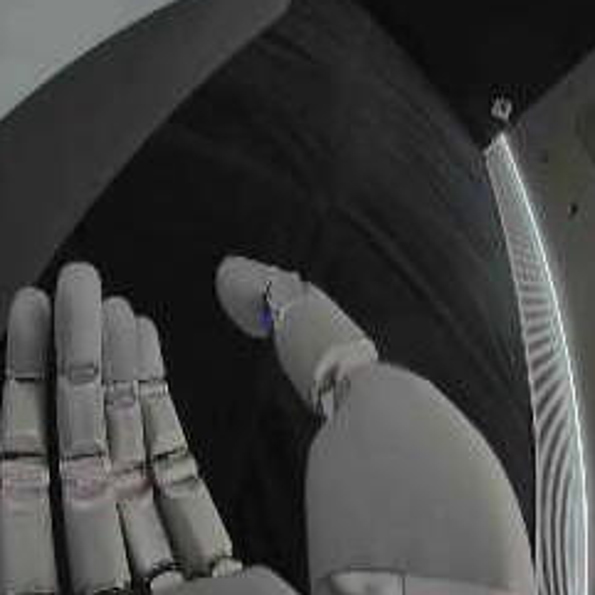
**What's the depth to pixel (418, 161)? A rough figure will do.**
141 centimeters

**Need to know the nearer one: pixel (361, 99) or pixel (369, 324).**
pixel (369, 324)

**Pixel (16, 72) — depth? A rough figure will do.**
9 centimeters

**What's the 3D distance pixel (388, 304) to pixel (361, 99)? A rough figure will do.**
78 centimeters

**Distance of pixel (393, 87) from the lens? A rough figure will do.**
163 centimeters

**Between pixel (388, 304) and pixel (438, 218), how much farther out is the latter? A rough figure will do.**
43 centimeters

